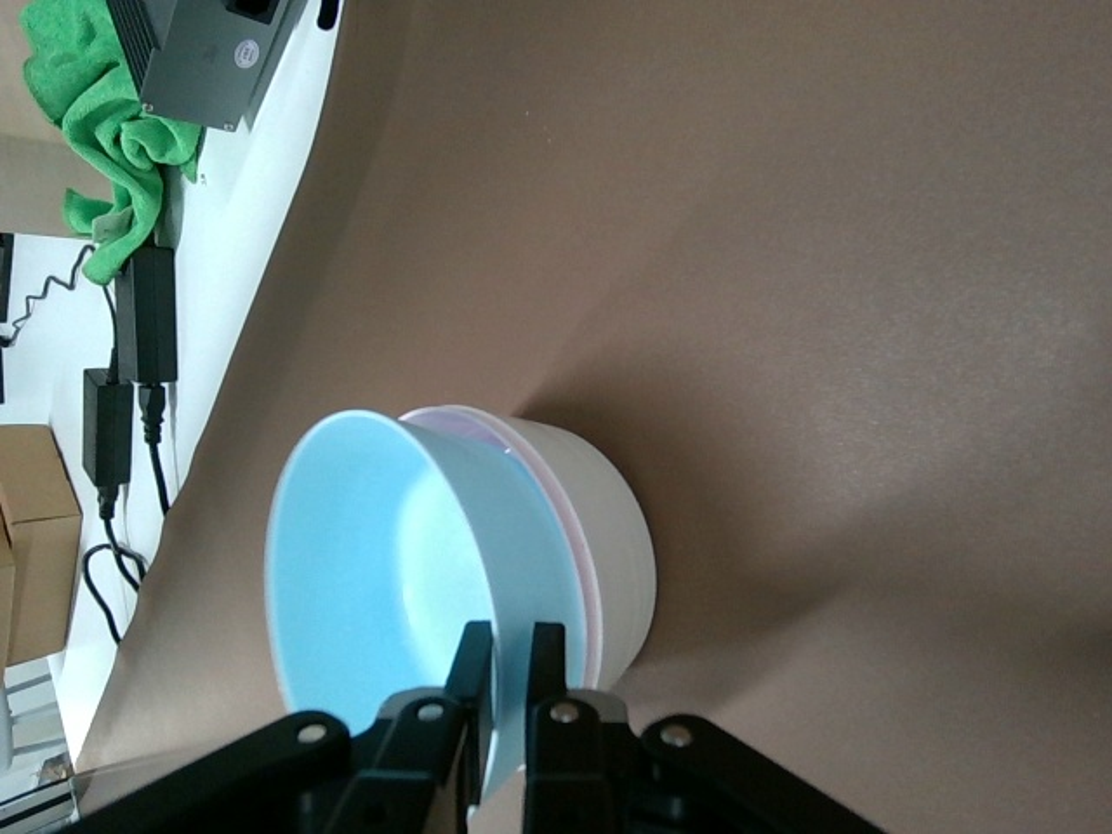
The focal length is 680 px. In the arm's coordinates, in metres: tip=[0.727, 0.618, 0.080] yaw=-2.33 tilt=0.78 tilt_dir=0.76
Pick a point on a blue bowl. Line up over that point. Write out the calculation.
Blue bowl: at (410, 530)
Where the gripper would land: (594, 630)
Offset right in the image ≈ -0.086 m
Offset up in the image ≈ 0.014 m
Image right, in the arm's axes = (cos(yaw), sin(yaw)) = (cos(-2.33), sin(-2.33)) = (-0.688, -0.725)
Image up, in the arm's axes = (-sin(yaw), cos(yaw)) = (0.725, -0.688)
Move = offset right × image right + offset up × image up = -0.086 × (-0.688, -0.725) + 0.014 × (0.725, -0.688) = (0.069, 0.053) m
Goal = tip + move = (0.727, 0.618) + (0.069, 0.053) = (0.796, 0.671) m
Distance to move = √(0.069² + 0.053²) = 0.087 m
Already lined up (within 0.02 m)? 0.087 ≥ 0.02, so no
